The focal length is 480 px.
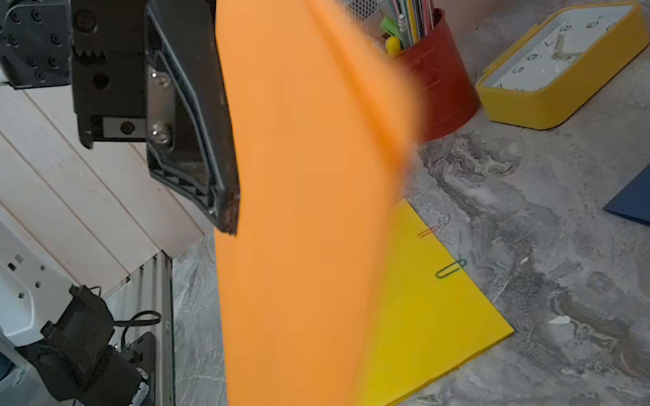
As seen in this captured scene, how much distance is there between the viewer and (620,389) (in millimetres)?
305

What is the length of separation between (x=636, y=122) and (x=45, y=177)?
0.77m

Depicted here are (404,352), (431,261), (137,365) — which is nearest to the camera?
(404,352)

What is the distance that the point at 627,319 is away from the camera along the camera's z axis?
1.092 feet

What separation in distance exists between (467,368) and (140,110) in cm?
29.3

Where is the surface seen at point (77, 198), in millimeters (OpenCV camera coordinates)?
(-412, -7, 748)

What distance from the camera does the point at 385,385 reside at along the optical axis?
1.268ft

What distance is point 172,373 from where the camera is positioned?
0.56 m

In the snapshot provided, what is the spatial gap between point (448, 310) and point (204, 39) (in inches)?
12.81

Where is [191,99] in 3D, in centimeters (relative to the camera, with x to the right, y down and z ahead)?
(-4.0, -2.9, 13.8)

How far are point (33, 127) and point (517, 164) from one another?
67.2cm

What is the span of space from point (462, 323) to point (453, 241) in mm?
93

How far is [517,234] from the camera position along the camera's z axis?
434 mm

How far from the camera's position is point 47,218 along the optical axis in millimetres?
743

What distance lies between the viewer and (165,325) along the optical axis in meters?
0.63

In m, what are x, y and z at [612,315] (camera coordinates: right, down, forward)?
(0.187, 0.069, 0.340)

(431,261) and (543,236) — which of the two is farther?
(431,261)

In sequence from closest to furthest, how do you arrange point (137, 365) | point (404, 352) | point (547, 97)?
point (404, 352) < point (547, 97) < point (137, 365)

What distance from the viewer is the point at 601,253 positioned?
1.242 ft

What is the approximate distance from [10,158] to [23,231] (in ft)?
0.38

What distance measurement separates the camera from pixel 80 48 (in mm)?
164

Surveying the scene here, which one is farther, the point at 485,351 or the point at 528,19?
the point at 528,19

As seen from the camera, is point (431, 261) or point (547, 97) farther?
point (547, 97)
